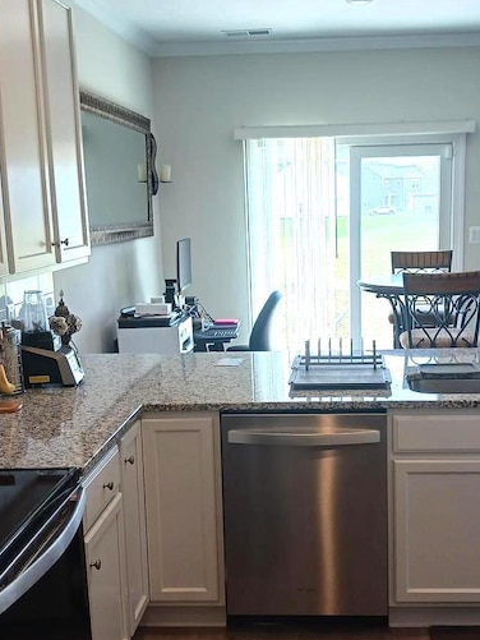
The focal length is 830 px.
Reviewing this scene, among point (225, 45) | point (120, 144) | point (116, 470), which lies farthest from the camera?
point (225, 45)

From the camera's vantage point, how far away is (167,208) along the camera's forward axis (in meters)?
6.37

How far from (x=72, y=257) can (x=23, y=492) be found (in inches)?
53.7

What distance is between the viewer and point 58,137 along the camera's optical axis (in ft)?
9.57

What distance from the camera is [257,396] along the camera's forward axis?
2.78 metres

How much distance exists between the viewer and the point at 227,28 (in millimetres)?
5617

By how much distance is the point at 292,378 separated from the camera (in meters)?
2.95

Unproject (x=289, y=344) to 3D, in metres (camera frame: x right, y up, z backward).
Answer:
(0.39, -0.19, -6.47)

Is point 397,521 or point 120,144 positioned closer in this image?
point 397,521

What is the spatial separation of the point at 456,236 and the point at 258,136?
1.67m

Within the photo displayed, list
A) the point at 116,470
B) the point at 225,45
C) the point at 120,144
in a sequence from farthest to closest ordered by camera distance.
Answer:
the point at 225,45, the point at 120,144, the point at 116,470

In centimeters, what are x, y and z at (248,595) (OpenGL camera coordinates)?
(3, -95, -280)

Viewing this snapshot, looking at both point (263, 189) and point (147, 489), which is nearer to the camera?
point (147, 489)

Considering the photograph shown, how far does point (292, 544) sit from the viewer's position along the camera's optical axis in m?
2.76

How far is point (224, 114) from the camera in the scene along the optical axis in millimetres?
6250

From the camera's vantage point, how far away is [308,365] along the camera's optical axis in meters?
3.06

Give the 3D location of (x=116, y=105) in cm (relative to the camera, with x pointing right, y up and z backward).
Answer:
(-73, 127, -506)

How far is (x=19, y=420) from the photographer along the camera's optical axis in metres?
2.51

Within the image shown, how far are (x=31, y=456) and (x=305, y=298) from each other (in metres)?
4.47

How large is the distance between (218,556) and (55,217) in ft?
4.19

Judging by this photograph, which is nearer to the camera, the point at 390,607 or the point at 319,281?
the point at 390,607

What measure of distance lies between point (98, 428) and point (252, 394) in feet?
2.13

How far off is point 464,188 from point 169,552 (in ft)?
13.9
